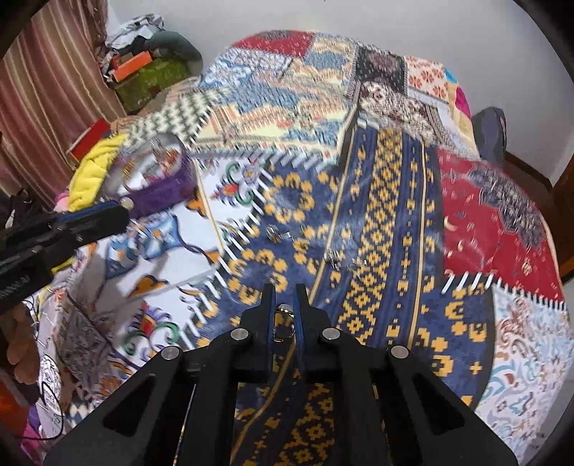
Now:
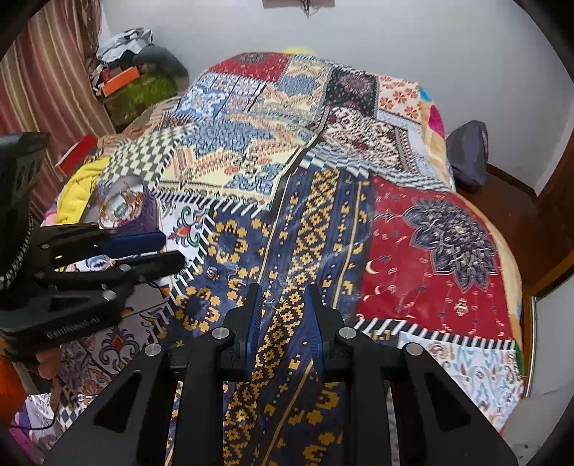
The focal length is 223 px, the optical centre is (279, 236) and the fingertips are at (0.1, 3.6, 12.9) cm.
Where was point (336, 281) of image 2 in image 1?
[417, 237]
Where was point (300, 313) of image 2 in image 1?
[383, 275]
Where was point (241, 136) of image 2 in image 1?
[287, 94]
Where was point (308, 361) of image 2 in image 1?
[409, 325]
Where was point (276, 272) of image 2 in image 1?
[349, 231]
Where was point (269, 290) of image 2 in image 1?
[343, 252]
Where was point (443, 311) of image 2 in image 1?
[514, 269]
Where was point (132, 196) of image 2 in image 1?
[165, 154]
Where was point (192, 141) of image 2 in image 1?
[231, 99]
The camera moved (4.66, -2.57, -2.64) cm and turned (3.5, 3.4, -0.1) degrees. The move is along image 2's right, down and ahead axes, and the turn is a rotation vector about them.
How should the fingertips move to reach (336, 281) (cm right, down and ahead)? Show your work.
In image 1: (417, 237)
Lens distortion: too large to triangulate
Depth by eye ~ 17.1 cm
Right of the camera = (x - centre x) * depth / focal length = (336 - 279) * 17.1 / 223 = 4.4 cm
Down from the camera = (y - centre y) * depth / focal length = (281 - 236) * 17.1 / 223 = 3.5 cm
Offset = (right, down, depth) - fingertips = (4.4, 3.5, 17.1) - (0.1, 3.6, 12.9) = (4.3, -0.1, 4.2) cm
Is that point where the fingertips would close? no
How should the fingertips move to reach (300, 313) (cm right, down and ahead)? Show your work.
In image 1: (383, 275)
Lens distortion: too large to triangulate
Depth by eye ~ 16.7 cm
Right of the camera ~ 1.6 cm
Down from the camera ~ 6.0 cm
Offset = (right, down, depth) - fingertips = (1.6, 6.0, 16.7) - (0.1, 3.6, 12.9) = (1.5, 2.4, 3.8) cm
Is that point where the fingertips would close? no
